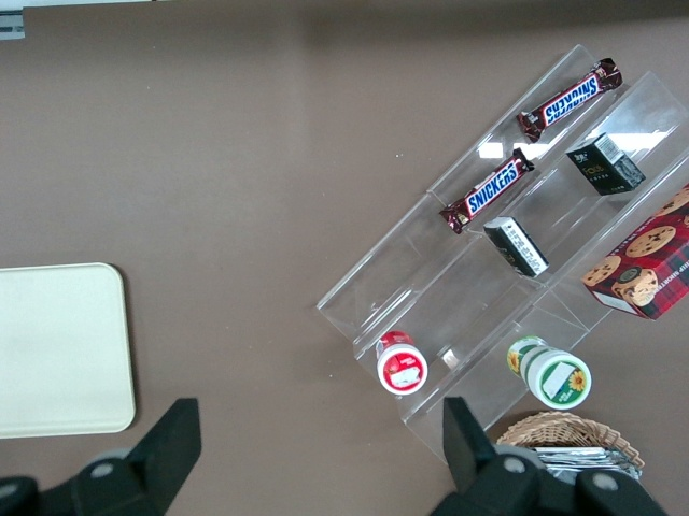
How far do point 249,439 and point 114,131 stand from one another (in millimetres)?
484

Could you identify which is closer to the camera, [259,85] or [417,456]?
[259,85]

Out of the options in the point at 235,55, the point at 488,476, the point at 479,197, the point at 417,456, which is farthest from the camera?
the point at 417,456

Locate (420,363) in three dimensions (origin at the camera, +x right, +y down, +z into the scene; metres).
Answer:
(0.068, 0.107, 0.419)

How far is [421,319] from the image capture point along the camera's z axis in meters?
0.618

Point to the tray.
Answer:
(60, 350)

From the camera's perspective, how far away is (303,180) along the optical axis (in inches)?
24.00

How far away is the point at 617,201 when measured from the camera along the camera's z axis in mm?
575

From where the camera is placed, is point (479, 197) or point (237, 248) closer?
point (479, 197)

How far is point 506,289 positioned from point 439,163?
8.08 inches

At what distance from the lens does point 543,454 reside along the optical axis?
58.5cm

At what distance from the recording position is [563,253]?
0.596 meters

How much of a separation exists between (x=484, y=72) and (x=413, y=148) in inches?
5.67

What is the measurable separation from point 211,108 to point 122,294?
294mm

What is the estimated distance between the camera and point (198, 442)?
0.465 ft

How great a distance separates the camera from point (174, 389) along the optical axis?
2.074 ft

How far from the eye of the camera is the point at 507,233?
0.452 metres

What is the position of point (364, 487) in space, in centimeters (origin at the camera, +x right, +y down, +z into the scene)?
(2.0, 35.1, 64.7)
